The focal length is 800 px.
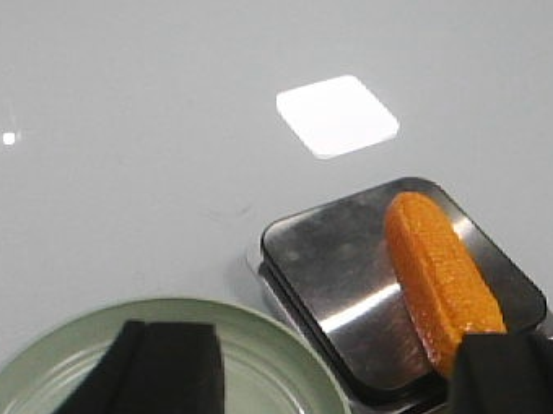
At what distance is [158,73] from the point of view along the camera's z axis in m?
0.675

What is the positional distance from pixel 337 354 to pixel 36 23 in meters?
0.449

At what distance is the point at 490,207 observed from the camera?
0.571m

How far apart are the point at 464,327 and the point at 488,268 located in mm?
94

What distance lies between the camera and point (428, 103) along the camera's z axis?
66.3 cm

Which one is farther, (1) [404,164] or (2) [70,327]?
(1) [404,164]

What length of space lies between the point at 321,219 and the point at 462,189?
0.140 meters

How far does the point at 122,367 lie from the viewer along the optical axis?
103mm

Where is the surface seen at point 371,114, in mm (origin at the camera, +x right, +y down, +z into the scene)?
(78, -76, 648)

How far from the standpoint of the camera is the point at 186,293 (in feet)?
1.643

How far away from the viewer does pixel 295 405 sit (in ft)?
1.421

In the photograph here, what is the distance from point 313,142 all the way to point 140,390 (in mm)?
527

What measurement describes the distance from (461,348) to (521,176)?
515 mm

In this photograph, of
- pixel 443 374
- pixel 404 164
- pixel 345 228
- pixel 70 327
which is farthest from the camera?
pixel 404 164

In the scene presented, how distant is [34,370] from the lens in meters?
0.438

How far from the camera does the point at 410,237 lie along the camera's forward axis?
0.446 m

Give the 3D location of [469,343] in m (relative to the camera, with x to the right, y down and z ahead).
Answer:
(0.026, 0.019, 0.108)

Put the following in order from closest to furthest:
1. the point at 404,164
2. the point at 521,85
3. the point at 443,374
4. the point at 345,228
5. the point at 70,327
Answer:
the point at 443,374 → the point at 70,327 → the point at 345,228 → the point at 404,164 → the point at 521,85

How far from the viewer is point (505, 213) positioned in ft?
1.857

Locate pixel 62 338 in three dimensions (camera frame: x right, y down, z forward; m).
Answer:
(-0.116, 0.072, 0.448)

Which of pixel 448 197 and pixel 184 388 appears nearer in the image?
pixel 184 388

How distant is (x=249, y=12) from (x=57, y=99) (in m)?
0.209

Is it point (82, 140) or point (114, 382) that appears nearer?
point (114, 382)
